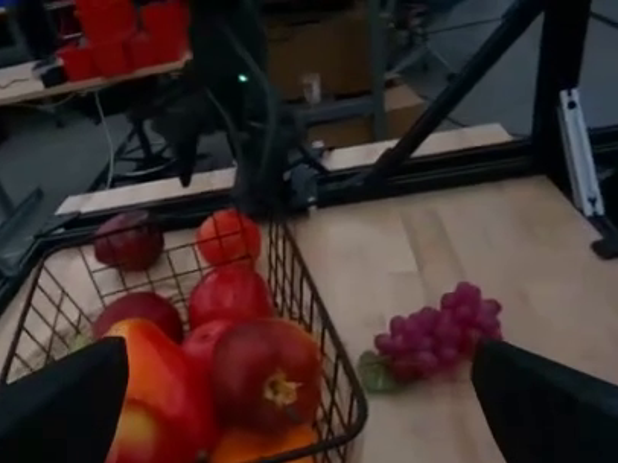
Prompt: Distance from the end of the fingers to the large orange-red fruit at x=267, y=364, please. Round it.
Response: 19 cm

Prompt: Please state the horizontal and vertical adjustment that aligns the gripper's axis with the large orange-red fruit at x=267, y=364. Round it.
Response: left 1 cm, then down 10 cm

